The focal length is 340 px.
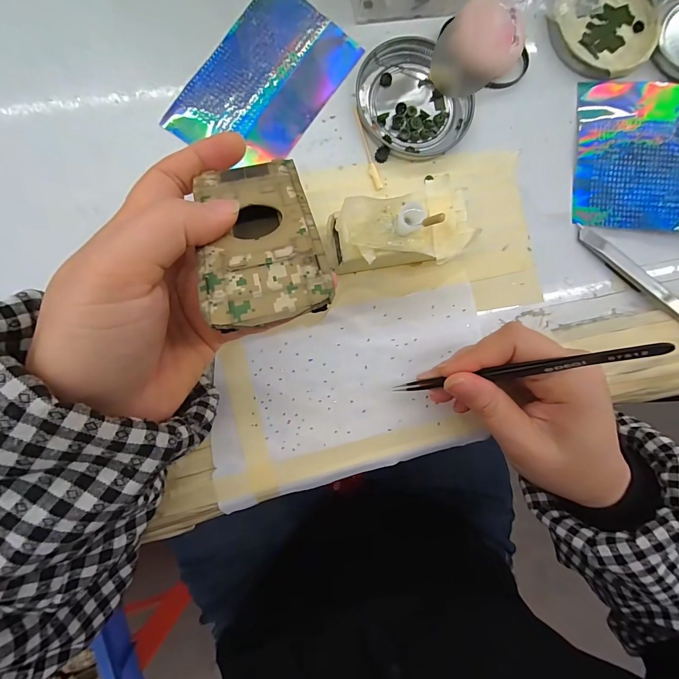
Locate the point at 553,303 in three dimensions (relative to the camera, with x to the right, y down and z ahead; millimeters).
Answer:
(152, -25, 244)

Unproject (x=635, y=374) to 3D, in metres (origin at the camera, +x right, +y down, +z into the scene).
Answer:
(0.212, 0.025, 0.247)

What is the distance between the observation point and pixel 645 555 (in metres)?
0.18

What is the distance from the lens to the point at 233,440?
0.701 ft

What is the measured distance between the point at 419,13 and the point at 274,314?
0.26 metres

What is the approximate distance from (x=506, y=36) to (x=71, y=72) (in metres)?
0.28

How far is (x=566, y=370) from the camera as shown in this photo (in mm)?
166

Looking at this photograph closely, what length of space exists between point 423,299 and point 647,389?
179 mm

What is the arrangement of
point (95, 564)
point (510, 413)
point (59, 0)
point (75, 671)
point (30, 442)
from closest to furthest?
point (30, 442)
point (95, 564)
point (510, 413)
point (59, 0)
point (75, 671)

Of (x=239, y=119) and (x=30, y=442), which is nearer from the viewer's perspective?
(x=30, y=442)

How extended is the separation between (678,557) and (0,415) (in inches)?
12.15

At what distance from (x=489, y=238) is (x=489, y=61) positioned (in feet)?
0.38

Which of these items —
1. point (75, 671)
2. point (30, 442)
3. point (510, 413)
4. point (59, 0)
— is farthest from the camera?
point (75, 671)

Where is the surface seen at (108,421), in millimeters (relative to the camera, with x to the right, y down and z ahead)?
(-76, 27, 114)

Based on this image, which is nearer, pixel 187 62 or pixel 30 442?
pixel 30 442

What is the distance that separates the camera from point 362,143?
0.23m

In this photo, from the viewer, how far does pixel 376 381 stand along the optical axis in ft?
0.75

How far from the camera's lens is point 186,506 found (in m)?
0.21

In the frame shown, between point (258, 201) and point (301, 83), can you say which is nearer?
point (258, 201)

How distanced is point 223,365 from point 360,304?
3.75 inches

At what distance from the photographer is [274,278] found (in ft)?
0.43

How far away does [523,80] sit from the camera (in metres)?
0.25

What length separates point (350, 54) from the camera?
9.10 inches
